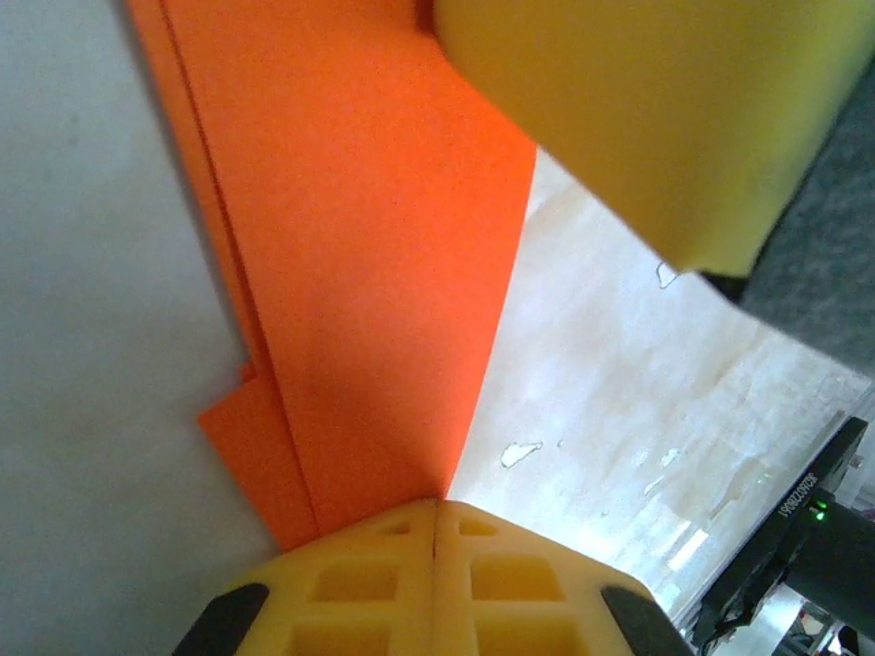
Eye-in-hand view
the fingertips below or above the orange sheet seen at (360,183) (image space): Below
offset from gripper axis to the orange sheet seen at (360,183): Left 0.3 inches, then up 2.4 inches
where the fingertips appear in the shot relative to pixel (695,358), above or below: Below
